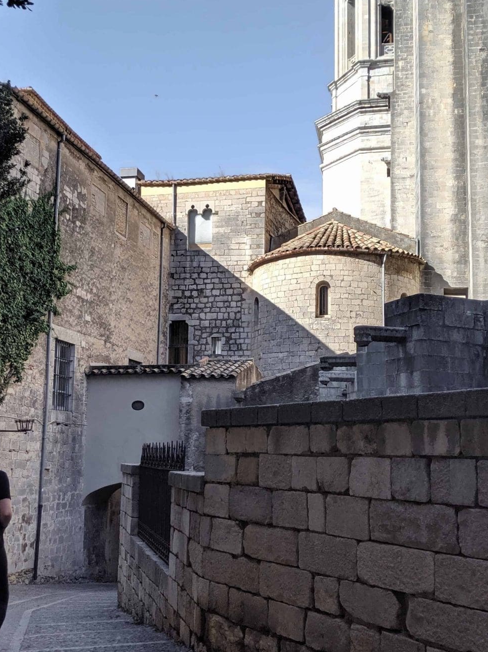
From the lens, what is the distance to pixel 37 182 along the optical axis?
18119 millimetres

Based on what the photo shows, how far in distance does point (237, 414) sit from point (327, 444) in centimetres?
105

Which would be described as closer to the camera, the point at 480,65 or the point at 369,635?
the point at 369,635

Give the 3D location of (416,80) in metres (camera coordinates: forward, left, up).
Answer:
(27.19, -5.69, 8.11)

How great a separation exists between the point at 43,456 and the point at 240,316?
1078 centimetres

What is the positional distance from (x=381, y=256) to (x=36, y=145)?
10.0 m

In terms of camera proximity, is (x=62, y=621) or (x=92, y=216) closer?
(x=62, y=621)

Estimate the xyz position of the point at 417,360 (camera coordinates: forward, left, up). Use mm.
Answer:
(10740, -2271, -457)

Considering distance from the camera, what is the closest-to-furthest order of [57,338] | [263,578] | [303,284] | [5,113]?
[263,578] → [5,113] → [57,338] → [303,284]

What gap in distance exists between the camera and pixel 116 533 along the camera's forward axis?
70.5 ft

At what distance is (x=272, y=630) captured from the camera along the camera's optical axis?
202 inches

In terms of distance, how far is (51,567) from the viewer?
18.2 metres

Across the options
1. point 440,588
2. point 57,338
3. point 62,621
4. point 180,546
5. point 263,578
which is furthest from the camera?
point 57,338

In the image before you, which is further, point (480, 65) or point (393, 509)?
point (480, 65)

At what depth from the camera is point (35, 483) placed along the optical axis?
699 inches

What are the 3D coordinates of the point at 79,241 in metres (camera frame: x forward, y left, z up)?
(20.21, 4.09, 2.10)

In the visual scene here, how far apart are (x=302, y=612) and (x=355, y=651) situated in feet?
1.73

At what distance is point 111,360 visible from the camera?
72.5 ft

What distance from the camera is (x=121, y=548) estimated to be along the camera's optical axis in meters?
10.7

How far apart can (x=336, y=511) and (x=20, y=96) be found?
1450 centimetres

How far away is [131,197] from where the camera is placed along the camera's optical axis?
78.8 feet

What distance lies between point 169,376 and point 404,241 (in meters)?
9.67

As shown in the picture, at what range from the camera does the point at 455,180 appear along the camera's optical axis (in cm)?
2622
